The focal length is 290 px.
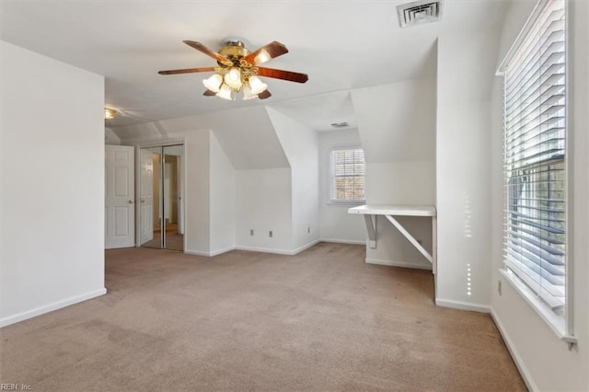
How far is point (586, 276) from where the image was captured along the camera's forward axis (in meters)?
1.07

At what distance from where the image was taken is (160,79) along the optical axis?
3236 mm

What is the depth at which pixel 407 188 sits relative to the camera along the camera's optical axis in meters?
4.14

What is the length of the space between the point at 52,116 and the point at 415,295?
13.1 feet

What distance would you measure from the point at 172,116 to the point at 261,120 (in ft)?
5.38

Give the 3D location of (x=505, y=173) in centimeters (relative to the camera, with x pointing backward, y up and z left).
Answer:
(-213, 17, -157)

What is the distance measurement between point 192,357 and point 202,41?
2.43 m

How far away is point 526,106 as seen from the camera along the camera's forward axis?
171 centimetres

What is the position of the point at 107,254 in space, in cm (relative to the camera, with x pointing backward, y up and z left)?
(-501, -102, 328)

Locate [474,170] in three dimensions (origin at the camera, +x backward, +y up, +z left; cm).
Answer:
(-258, 23, -162)

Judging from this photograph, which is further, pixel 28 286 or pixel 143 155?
pixel 143 155

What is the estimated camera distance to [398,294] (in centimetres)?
306

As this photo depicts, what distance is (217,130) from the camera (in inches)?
192

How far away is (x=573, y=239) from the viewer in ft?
3.83

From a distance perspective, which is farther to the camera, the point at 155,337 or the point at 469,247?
the point at 469,247

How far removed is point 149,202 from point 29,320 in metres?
3.79

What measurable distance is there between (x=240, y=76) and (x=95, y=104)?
1746 millimetres

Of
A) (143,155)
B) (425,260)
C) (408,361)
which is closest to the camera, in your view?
(408,361)

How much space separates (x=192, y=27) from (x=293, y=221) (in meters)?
3.39

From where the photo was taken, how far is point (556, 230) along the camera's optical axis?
4.38ft

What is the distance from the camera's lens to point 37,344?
2.09 m

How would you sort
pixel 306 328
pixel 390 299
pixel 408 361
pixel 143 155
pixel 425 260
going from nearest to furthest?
pixel 408 361 < pixel 306 328 < pixel 390 299 < pixel 425 260 < pixel 143 155
